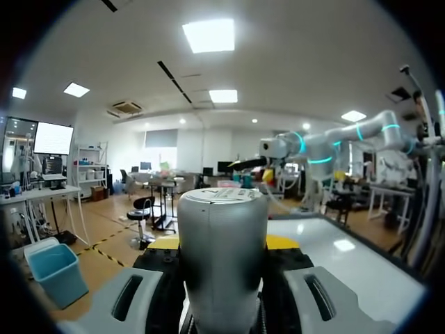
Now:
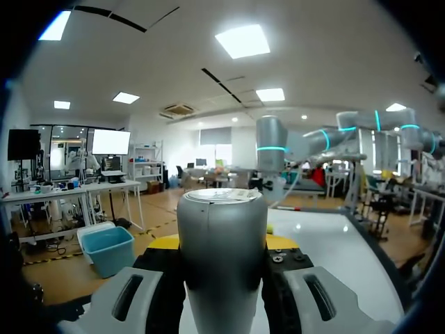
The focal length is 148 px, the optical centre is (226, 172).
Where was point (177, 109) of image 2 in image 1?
[125, 107]
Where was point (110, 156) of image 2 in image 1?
[52, 157]
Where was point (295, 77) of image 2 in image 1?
[253, 79]
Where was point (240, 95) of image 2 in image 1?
[192, 95]
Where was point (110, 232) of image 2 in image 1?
[55, 250]
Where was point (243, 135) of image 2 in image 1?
[189, 138]
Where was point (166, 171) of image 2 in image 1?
[110, 175]
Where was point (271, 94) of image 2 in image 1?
[224, 96]
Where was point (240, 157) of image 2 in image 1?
[185, 161]
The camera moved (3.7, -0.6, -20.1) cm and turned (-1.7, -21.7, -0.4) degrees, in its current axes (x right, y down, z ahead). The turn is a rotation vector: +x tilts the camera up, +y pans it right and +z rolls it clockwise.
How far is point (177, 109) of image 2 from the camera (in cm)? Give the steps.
In image 1: (125, 107)
Lens distortion: too large to triangulate
Depth by eye ≈ 391.5 cm
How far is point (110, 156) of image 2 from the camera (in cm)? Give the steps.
In image 1: (52, 157)
Lens distortion: too large to triangulate
Depth by eye ≈ 166.5 cm
